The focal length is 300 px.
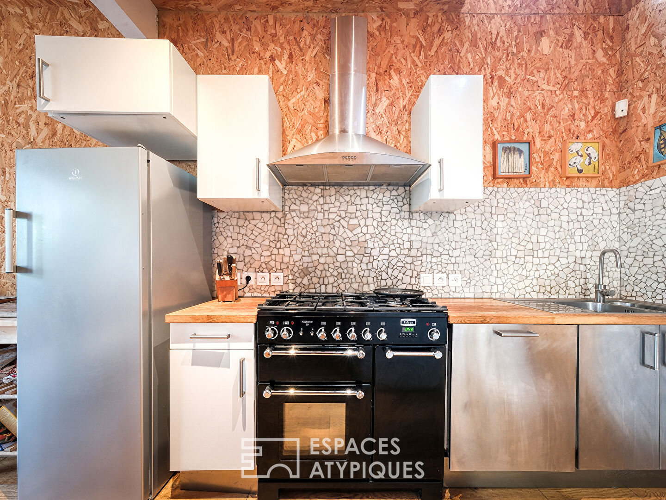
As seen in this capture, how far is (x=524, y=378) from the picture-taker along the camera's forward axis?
1668 mm

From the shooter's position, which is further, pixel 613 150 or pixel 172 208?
pixel 613 150

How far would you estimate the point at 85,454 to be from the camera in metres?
1.55

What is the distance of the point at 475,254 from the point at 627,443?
1.37 m

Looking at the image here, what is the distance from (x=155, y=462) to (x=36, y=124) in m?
2.67

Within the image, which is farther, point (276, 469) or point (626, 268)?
point (626, 268)

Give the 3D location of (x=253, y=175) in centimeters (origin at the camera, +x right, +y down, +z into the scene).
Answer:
(-52, -49, 194)

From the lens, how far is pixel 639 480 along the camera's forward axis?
1785mm

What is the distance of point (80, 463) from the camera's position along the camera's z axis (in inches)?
61.0

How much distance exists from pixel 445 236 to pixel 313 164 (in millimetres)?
1235

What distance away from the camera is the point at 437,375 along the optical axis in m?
1.64

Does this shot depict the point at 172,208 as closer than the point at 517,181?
Yes

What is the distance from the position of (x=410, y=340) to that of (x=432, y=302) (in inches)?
17.0

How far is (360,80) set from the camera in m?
2.19

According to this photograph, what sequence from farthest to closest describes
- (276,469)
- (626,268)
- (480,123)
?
(626,268) > (480,123) > (276,469)

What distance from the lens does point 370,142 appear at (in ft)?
6.31

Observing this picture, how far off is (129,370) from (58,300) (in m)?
0.53

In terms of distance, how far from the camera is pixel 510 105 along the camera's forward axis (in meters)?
2.39

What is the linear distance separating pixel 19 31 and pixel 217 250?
2331mm

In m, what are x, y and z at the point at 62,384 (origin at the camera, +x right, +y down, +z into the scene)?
(-1.42, 0.71, 1.55)

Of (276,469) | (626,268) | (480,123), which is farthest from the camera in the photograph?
(626,268)

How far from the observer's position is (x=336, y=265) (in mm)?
2398

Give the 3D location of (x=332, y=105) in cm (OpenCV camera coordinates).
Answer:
(-1, -107, 219)
